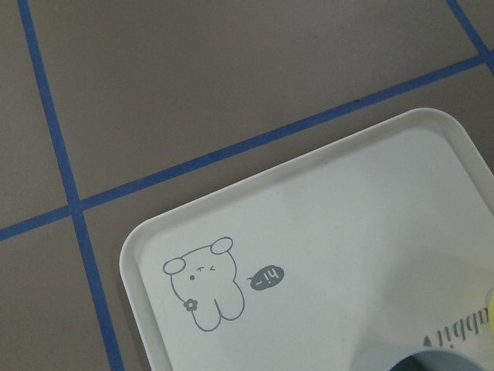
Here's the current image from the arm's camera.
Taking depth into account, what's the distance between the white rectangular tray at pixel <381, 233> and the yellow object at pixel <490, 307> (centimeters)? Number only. 10
